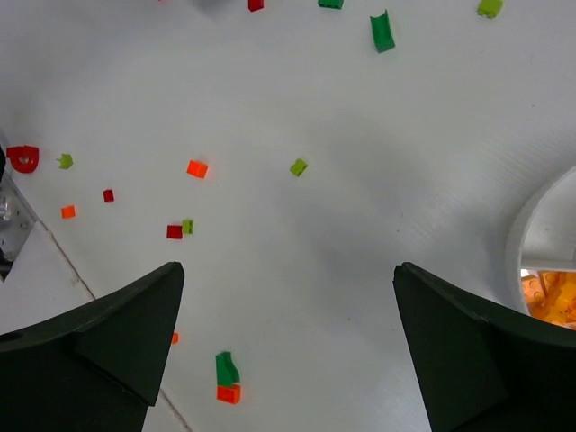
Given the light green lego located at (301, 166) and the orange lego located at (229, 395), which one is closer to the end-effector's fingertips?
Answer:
The light green lego
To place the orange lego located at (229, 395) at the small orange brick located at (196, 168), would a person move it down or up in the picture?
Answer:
Up
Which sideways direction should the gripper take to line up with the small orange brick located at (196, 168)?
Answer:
Left
